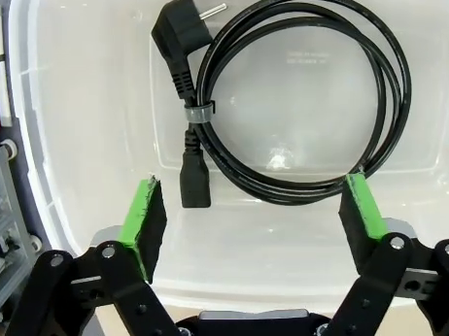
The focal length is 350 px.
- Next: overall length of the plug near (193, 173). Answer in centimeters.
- 6.1 cm
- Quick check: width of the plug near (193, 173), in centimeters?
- 2.0 cm
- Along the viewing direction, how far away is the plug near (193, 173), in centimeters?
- 26.2 cm
